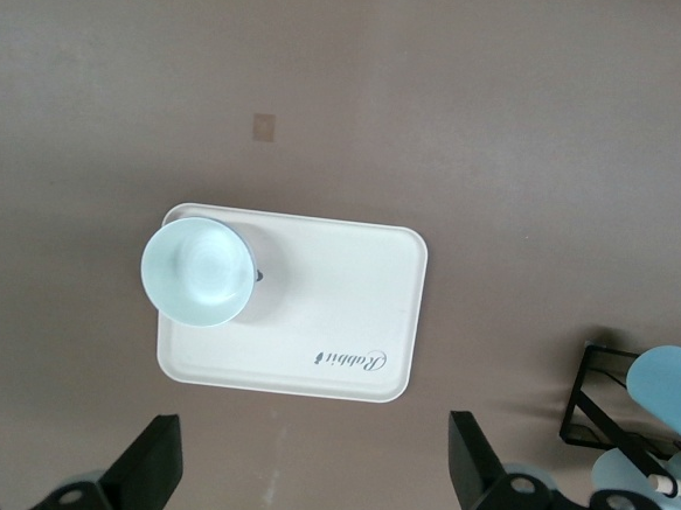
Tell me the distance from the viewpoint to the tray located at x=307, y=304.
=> 54.3 centimetres
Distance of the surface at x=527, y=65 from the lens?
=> 48.7 centimetres
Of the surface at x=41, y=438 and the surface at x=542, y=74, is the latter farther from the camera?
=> nope
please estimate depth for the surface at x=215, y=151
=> 50.8 centimetres
